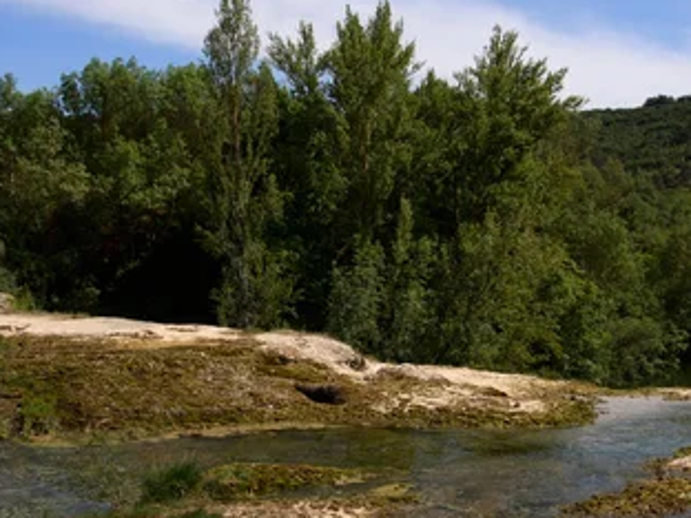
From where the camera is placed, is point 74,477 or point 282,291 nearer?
point 74,477

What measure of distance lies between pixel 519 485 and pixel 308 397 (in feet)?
20.4

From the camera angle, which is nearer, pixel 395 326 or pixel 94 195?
pixel 395 326

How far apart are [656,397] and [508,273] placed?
6358 mm

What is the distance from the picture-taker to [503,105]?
102 ft

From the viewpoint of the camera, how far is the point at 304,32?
3249 cm

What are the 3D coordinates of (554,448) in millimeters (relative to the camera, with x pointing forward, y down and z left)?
(14437, 3243, -3586)

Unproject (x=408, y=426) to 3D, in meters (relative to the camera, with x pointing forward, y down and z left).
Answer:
(16.02, 3.17, -1.20)

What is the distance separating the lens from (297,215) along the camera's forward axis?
1256 inches

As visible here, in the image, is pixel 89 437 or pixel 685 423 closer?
pixel 89 437

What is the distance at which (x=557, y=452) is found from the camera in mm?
14079

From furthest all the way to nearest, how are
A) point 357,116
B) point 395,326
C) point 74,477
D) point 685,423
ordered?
point 357,116
point 395,326
point 685,423
point 74,477

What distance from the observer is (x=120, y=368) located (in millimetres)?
16362

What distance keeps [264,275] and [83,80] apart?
28393mm

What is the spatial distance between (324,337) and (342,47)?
1393 cm

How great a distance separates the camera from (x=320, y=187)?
31.5 meters

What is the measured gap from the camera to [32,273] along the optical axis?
1385 inches

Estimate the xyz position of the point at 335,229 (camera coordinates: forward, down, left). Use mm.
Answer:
(31325, -1110, 368)

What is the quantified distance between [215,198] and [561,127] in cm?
1344

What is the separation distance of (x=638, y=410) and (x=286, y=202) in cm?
1682

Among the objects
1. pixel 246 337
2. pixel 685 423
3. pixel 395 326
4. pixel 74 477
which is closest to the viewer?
pixel 74 477

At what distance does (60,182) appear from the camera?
36.7 meters

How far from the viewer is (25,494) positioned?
1059 cm
